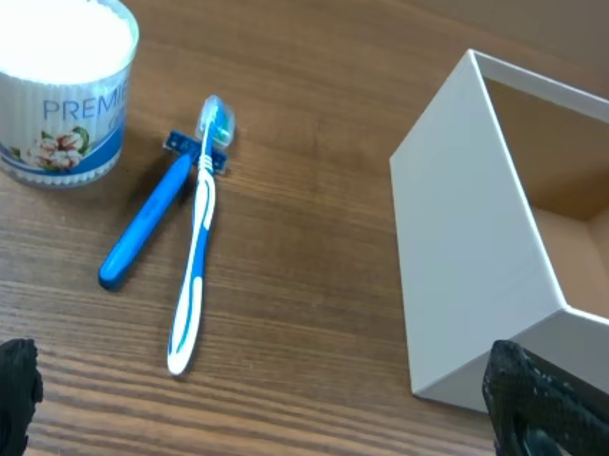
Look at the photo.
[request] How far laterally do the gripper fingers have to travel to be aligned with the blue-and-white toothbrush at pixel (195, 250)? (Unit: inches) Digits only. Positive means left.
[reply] 1.4
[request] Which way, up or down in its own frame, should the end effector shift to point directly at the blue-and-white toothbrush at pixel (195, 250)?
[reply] down
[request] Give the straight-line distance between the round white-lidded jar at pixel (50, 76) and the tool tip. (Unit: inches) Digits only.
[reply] 6.7
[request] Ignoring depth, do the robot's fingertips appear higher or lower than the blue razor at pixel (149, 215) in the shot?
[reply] lower
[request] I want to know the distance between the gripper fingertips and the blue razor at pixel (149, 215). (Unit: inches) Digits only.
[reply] 6.6
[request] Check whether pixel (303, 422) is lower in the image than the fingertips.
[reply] yes
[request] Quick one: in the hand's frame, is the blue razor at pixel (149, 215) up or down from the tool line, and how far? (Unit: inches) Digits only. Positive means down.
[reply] 1.8
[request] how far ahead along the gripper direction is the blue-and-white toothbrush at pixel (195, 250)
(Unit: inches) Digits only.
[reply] 5.5
